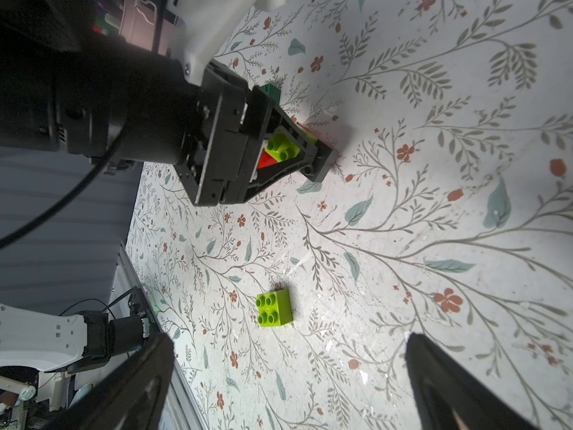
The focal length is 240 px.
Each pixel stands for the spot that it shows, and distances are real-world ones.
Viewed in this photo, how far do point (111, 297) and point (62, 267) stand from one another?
152 millimetres

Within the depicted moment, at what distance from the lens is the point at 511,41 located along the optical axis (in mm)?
152

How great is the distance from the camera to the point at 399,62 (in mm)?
201

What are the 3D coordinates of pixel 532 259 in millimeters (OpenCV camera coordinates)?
(146, 25, 139)

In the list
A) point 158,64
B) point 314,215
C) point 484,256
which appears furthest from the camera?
point 314,215

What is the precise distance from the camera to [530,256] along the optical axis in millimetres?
140

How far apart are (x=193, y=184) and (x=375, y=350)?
18.6 centimetres

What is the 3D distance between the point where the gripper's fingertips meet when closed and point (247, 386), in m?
0.255

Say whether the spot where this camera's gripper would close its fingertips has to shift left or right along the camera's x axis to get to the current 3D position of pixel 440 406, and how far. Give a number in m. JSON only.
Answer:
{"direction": "right", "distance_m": 0.048}

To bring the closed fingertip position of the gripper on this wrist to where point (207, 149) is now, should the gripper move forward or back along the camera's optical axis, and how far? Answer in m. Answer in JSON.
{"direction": "forward", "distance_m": 0.044}

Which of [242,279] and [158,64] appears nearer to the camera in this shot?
[158,64]

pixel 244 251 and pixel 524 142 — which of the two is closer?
pixel 524 142

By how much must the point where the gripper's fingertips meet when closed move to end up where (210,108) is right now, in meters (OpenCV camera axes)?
(-0.045, -0.104, 0.037)

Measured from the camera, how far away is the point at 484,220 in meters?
0.156

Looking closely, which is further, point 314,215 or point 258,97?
point 314,215

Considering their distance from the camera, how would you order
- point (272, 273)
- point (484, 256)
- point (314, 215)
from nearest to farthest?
point (484, 256) → point (314, 215) → point (272, 273)

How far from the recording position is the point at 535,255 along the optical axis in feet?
0.454

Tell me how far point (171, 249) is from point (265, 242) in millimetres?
270

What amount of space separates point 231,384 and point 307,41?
1.334 ft

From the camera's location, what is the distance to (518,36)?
0.492 ft

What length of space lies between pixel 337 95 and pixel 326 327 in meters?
0.214

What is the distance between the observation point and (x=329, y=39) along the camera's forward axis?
0.255m

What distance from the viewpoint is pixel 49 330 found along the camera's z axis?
37.0cm

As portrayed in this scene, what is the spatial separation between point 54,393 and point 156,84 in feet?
4.666

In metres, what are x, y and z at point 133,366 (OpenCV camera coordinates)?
(-0.048, 0.044, 0.077)

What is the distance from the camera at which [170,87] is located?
134 millimetres

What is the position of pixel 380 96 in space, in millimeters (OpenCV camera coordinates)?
(83, -99, 212)
